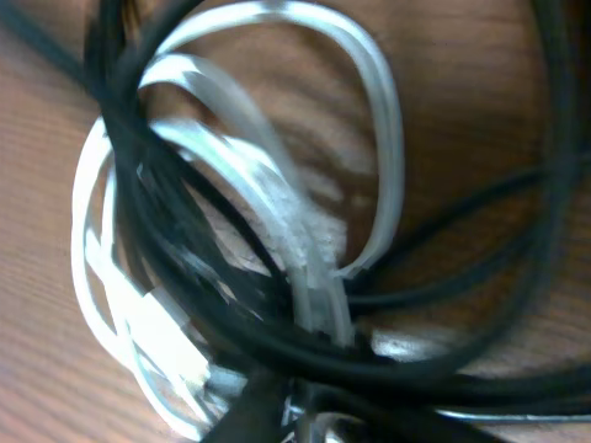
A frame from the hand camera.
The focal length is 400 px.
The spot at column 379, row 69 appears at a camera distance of 96 mm.
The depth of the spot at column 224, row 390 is 118 mm.
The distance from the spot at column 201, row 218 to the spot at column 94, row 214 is 39 mm.
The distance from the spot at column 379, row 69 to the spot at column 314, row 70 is 16 mm.
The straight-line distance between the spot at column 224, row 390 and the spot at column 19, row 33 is 128 mm.
